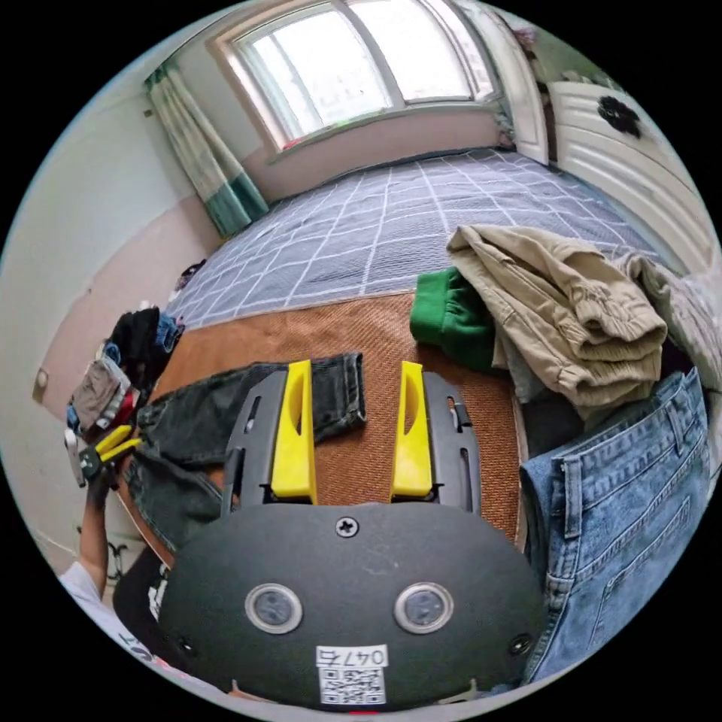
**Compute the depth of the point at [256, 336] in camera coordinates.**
About 46.8 centimetres.

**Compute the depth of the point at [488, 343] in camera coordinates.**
About 24.8 centimetres.

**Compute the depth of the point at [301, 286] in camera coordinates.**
About 52.0 centimetres.

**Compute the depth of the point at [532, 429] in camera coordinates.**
About 20.0 centimetres.

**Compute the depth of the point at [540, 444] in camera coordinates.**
About 18.8 centimetres.

